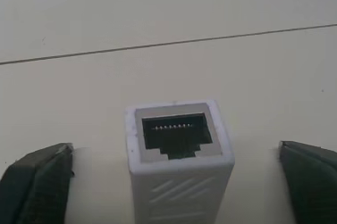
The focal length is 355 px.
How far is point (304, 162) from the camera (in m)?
0.089
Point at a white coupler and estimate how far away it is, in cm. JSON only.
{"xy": [178, 170], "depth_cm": 7.5}
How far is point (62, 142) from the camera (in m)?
0.110
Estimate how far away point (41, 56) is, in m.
0.140
